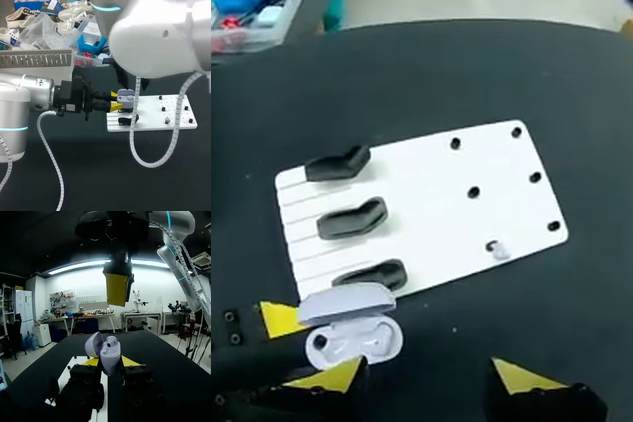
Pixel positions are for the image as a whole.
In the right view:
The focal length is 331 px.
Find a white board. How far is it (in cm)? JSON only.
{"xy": [453, 179], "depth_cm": 35.5}
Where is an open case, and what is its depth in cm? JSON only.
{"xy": [351, 325], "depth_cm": 15.7}
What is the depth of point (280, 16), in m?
0.47
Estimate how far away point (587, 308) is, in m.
0.36
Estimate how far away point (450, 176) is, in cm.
35.5
